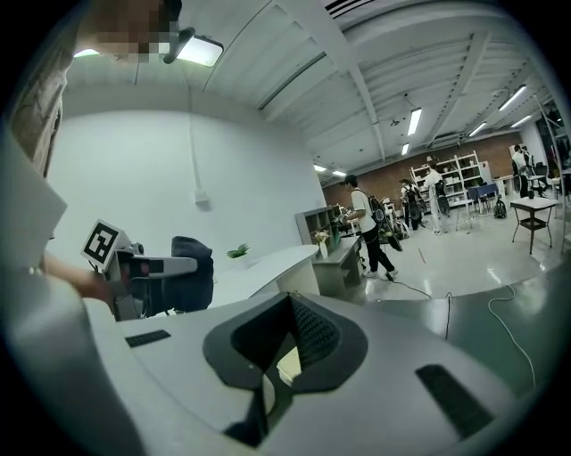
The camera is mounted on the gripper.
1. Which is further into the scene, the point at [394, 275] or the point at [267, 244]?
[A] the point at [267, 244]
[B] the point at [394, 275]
[B]
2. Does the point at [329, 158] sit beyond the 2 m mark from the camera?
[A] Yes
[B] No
[A]
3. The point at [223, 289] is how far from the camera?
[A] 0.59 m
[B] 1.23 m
[A]
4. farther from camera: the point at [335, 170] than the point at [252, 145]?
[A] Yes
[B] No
[A]
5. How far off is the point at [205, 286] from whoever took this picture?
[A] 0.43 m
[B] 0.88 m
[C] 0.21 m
[C]
